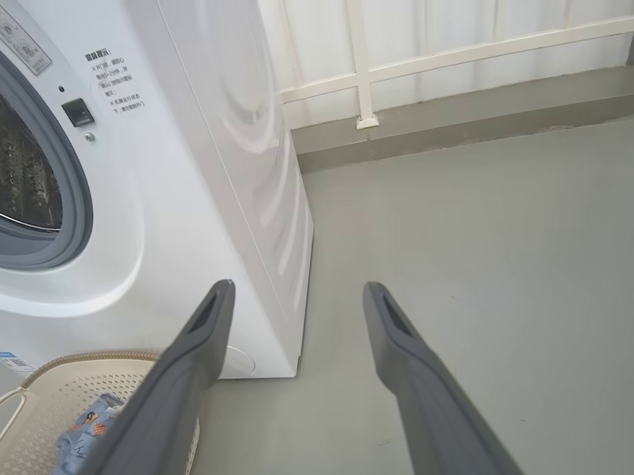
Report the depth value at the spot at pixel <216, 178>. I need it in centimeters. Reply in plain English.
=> Its depth is about 32.3 centimeters.
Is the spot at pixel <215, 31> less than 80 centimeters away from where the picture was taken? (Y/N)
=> Y
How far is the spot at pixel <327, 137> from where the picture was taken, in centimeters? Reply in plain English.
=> 110.8 centimeters.
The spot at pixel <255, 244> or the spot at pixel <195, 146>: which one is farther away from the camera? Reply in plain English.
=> The farther one is the spot at pixel <255, 244>.
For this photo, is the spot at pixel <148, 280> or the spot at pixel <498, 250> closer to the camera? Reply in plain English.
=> the spot at pixel <148, 280>
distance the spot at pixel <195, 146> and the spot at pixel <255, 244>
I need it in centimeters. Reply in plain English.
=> Close to 15.2 centimeters.
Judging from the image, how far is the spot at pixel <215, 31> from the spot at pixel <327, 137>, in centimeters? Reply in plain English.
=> Close to 78.6 centimeters.
